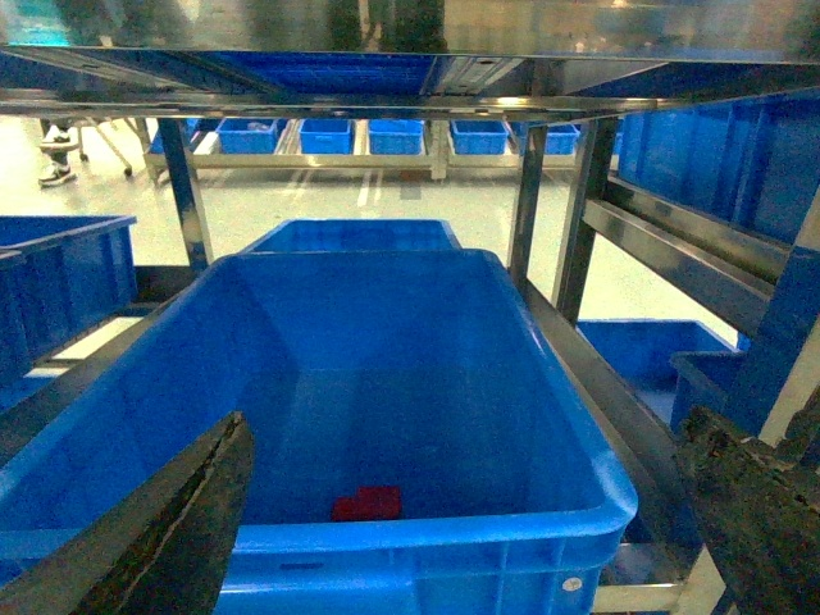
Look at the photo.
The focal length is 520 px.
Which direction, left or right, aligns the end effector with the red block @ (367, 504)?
left
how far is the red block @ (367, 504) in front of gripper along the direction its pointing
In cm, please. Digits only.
22.1
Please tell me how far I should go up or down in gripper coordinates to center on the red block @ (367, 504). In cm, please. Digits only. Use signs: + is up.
-28.3
